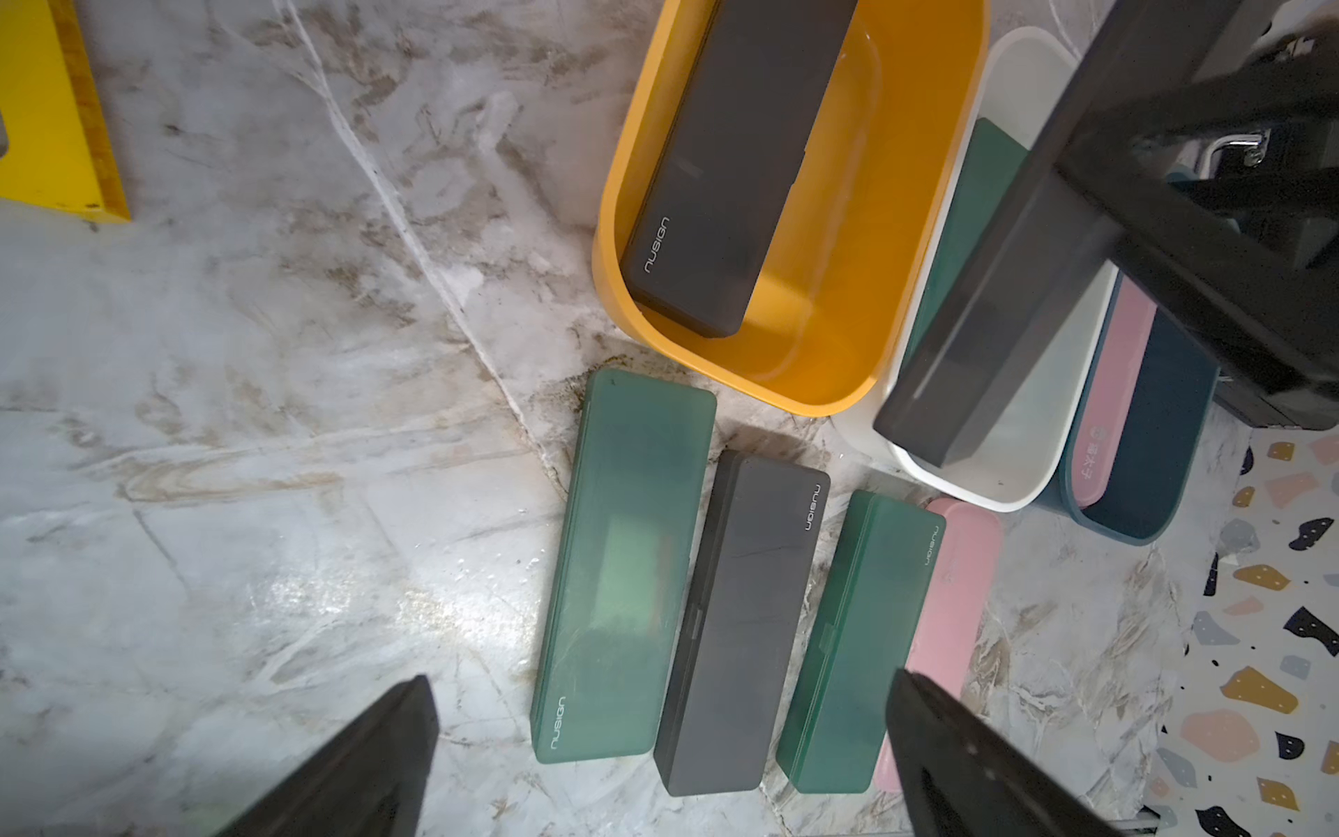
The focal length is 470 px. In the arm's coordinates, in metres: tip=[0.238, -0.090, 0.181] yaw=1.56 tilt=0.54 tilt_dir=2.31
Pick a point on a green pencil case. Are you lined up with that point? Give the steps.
Green pencil case: pixel (634, 498)
Going straight down, the gripper lands at: (535, 500)
Offset right in the picture ~ 0.047 m
Offset up in the picture ~ 0.002 m
Picture right, in the arm's axes = (cos(yaw), sin(yaw)) = (cos(1.56), sin(1.56)) = (0.011, 1.000)
Picture up, in the arm's axes = (-sin(yaw), cos(yaw)) = (-1.000, 0.011)
Move = offset right * picture right + offset up * picture up = 0.047 * (0.011, 1.000) + 0.002 * (-1.000, 0.011) = (-0.001, 0.047) m
Goal = tip + move = (0.238, -0.090) + (-0.001, 0.047) = (0.237, -0.043) m
Length of the move = sqrt((-0.001)**2 + 0.047**2) = 0.047 m
Lined up (within 0.02 m)? 0.047 >= 0.02, so no
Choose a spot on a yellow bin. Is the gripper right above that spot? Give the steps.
Yellow bin: pixel (834, 298)
Going straight down, the gripper lands at: (535, 500)
Offset right in the picture ~ 0.173 m
Offset up in the picture ~ 0.104 m
Picture right, in the arm's axes = (cos(yaw), sin(yaw)) = (cos(1.56), sin(1.56)) = (0.011, 1.000)
Picture up, in the arm's axes = (-sin(yaw), cos(yaw)) = (-1.000, 0.011)
Move = offset right * picture right + offset up * picture up = 0.173 * (0.011, 1.000) + 0.104 * (-1.000, 0.011) = (-0.102, 0.174) m
Goal = tip + move = (0.238, -0.090) + (-0.102, 0.174) = (0.136, 0.084) m
Length of the move = sqrt((-0.102)**2 + 0.174**2) = 0.202 m
Lined up (within 0.02 m)? 0.202 >= 0.02, so no
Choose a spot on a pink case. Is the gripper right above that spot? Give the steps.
Pink case: pixel (969, 550)
Going straight down, the gripper lands at: (535, 500)
Offset right in the picture ~ 0.313 m
Offset up in the picture ~ -0.064 m
Picture right, in the arm's axes = (cos(yaw), sin(yaw)) = (cos(1.56), sin(1.56)) = (0.011, 1.000)
Picture up, in the arm's axes = (-sin(yaw), cos(yaw)) = (-1.000, 0.011)
Move = offset right * picture right + offset up * picture up = 0.313 * (0.011, 1.000) + (-0.064) * (-1.000, 0.011) = (0.067, 0.312) m
Goal = tip + move = (0.238, -0.090) + (0.067, 0.312) = (0.305, 0.222) m
Length of the move = sqrt(0.067**2 + 0.312**2) = 0.319 m
Lined up (within 0.02 m)? 0.319 >= 0.02, so no
